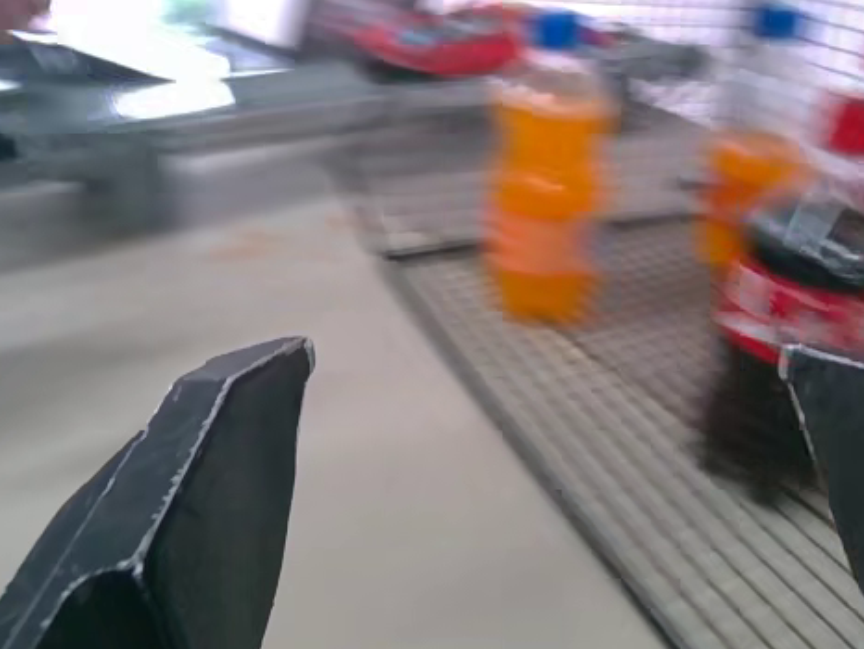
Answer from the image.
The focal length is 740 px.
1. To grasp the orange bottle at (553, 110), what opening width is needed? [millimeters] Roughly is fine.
Roughly 55 millimetres.
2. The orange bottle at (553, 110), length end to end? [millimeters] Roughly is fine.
Roughly 156 millimetres.
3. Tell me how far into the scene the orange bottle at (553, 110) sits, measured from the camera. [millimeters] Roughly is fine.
Roughly 348 millimetres.
